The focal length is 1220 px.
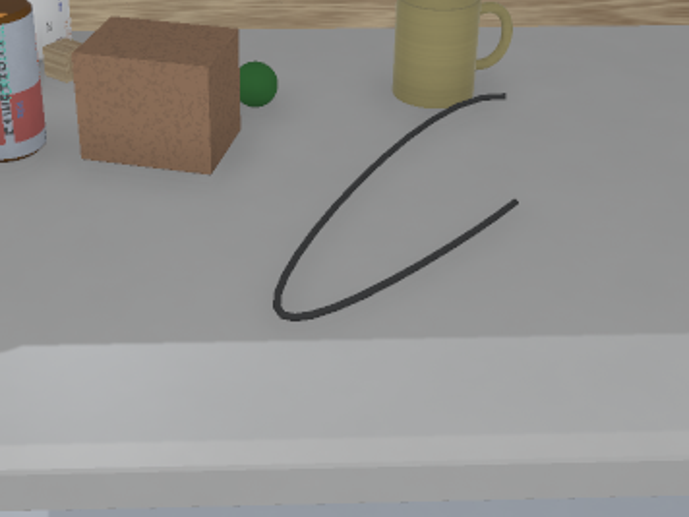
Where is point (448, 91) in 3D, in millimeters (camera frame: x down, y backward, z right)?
(-145, -1059, 90)

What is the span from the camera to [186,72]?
35.78 inches

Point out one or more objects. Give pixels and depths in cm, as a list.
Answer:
- ball (258,84): 103.4 cm
- box (157,93): 92.4 cm

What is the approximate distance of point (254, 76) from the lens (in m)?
1.034

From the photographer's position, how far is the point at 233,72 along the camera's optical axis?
97.3 cm

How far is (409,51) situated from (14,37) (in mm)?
336

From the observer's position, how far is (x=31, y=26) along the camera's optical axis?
0.928 m

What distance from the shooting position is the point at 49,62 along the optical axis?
3.602 feet

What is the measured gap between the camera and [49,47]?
3.586 ft

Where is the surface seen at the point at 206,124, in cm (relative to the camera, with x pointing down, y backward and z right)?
(-10.3, -92.9, -10.6)

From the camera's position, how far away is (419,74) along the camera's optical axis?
3.452 ft

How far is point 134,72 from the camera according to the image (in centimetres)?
91.8

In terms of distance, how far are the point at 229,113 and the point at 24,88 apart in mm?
163

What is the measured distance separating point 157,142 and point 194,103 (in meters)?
0.049
